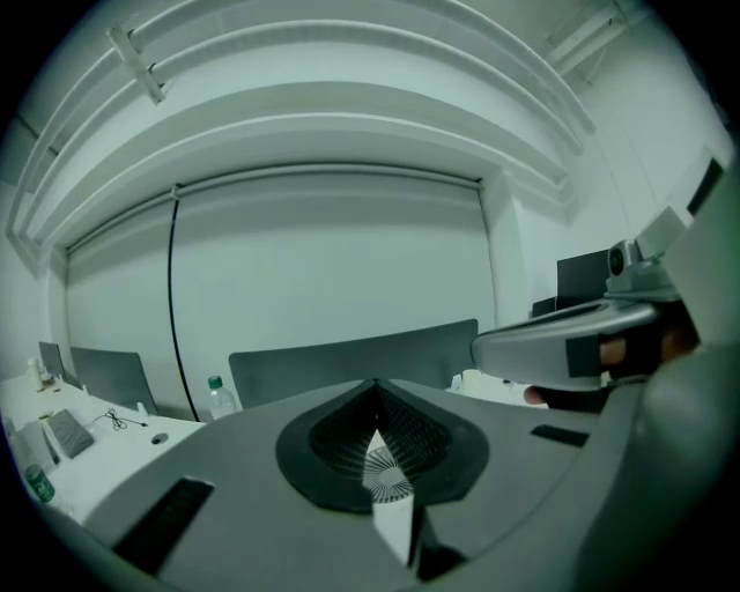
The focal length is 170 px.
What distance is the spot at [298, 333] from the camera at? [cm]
Close to 69.1 centimetres.
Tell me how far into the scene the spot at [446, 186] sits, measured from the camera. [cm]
About 87.9 centimetres from the camera.
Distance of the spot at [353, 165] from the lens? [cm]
It's about 72.5 centimetres away.
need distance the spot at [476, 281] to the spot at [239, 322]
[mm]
Best guess: 1197 millimetres.
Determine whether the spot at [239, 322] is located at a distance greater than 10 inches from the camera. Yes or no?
Yes
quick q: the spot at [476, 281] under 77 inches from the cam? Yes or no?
Yes
